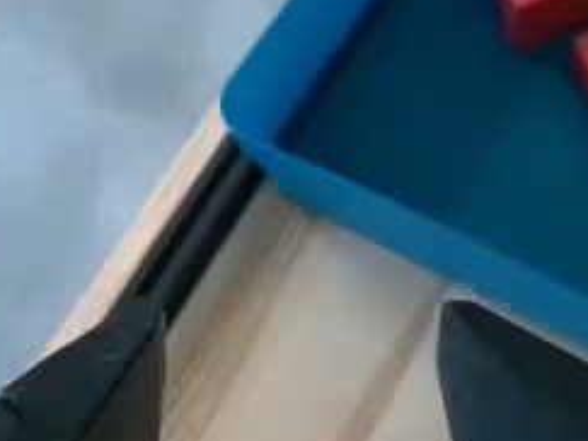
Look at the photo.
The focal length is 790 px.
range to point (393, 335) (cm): 31.6
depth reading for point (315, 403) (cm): 31.0
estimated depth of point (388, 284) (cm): 32.4
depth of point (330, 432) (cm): 30.4
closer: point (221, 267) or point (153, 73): point (221, 267)
